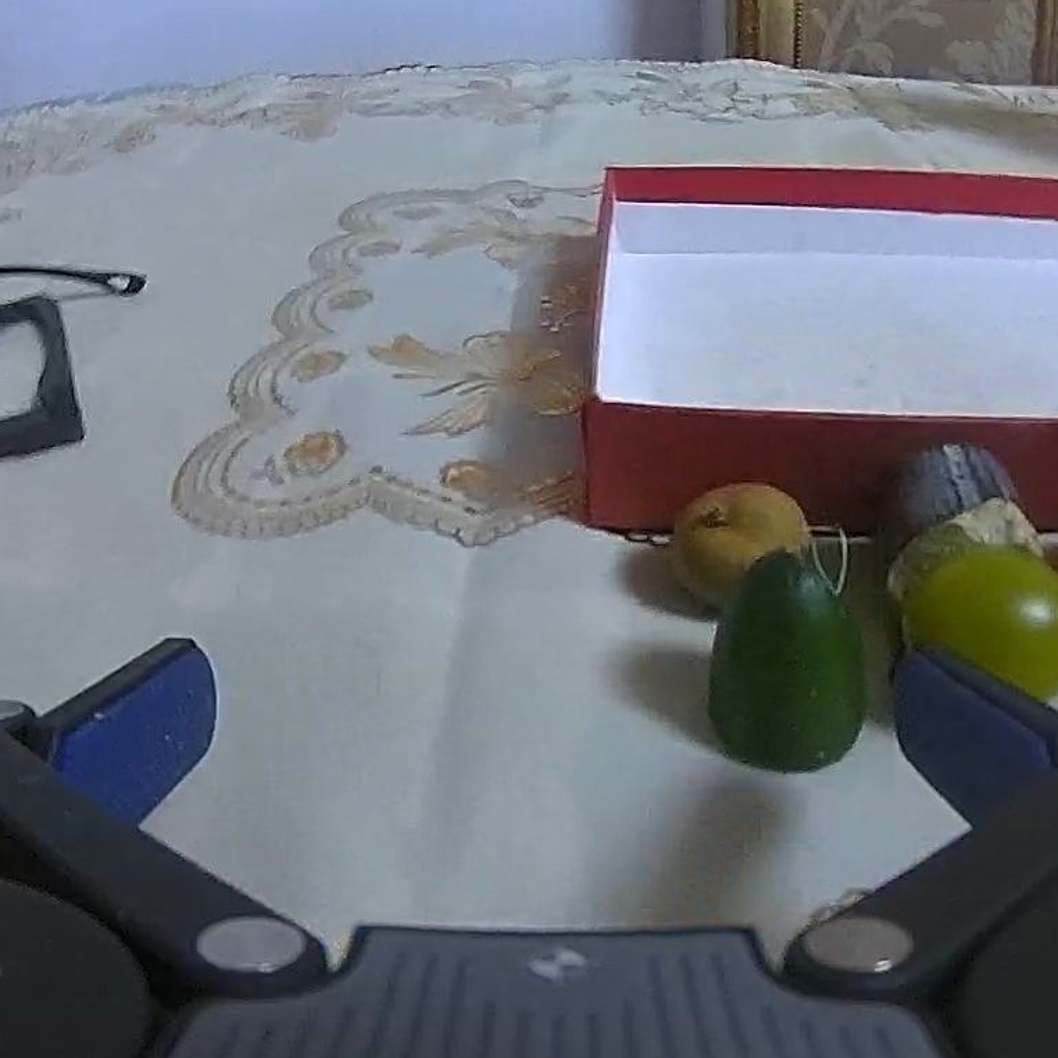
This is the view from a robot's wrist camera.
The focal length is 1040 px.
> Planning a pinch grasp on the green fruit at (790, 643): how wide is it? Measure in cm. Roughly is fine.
3 cm
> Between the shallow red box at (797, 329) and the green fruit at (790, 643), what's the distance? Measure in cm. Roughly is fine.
18 cm
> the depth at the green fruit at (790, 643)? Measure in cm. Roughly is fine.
17 cm
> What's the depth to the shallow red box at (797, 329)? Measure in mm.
335 mm
